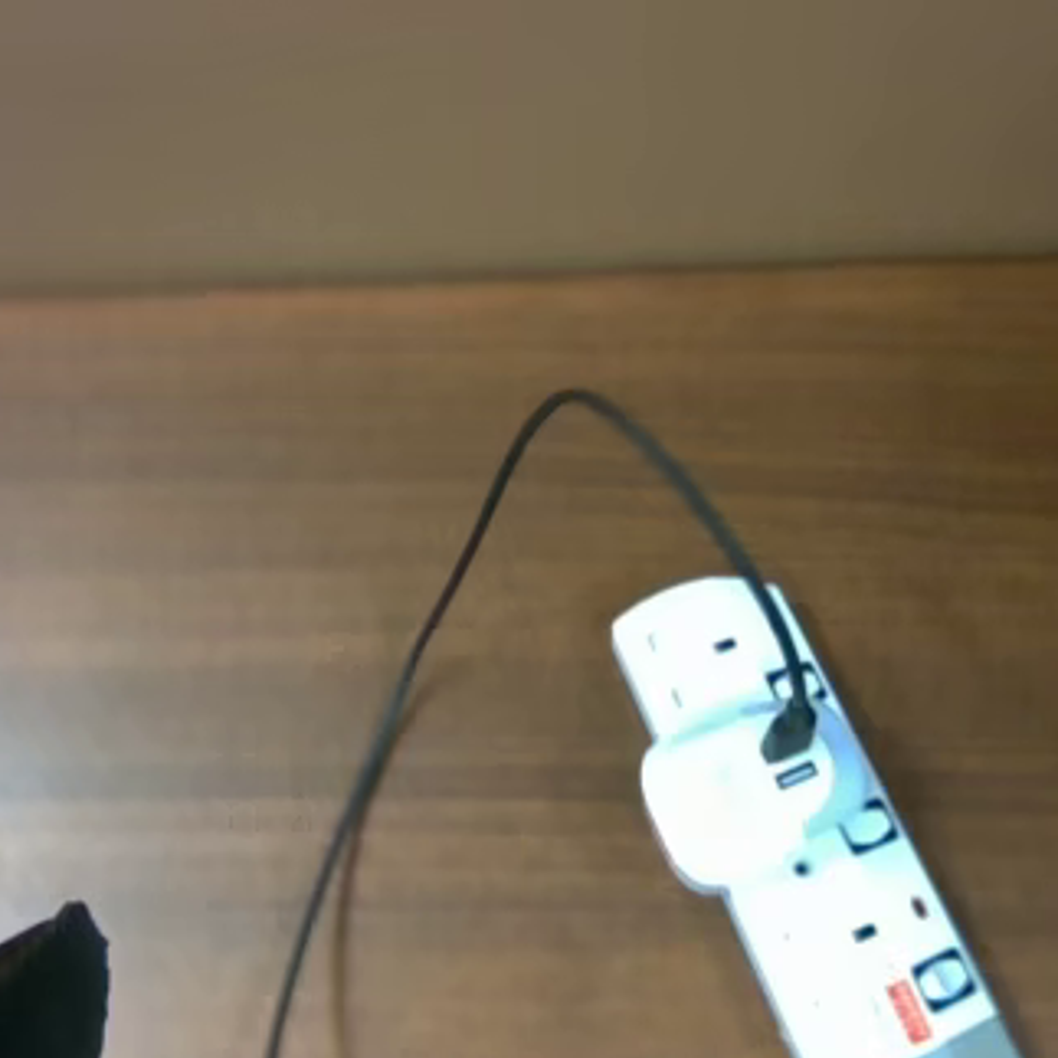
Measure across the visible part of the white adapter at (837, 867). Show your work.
Real span ≈ 6.7 cm
Edges: (735, 921), (906, 831)
Span in pixels = √((906 - 735)² + (921 - 831)²) = 193 px
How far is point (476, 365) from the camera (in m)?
0.464
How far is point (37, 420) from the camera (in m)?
0.459
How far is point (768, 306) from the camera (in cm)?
47.3
